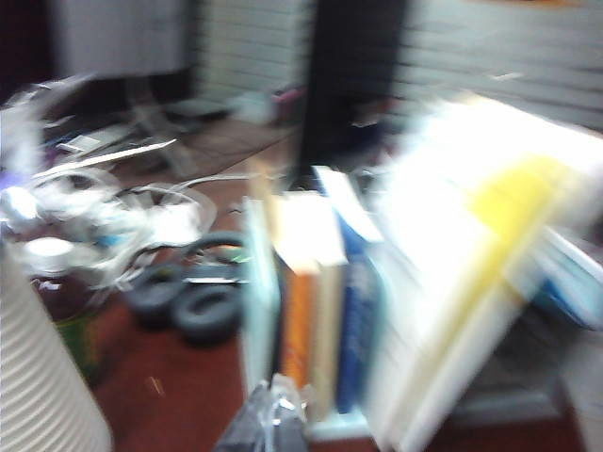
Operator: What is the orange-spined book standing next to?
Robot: Other upright books
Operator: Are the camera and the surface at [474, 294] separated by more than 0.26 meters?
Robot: yep
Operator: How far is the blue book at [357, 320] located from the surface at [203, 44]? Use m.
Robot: 1.074
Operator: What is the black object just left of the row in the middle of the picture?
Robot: A pair of headphones
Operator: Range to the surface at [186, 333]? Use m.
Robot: 0.534
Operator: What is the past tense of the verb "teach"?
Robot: The past tense of "teach" is "taught".
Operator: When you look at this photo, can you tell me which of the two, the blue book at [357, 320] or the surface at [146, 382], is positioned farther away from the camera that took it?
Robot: surface at [146, 382]
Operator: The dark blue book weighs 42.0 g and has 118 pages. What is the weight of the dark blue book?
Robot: 42.0 g
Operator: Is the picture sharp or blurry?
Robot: The picture is blurry, especially on the right side.
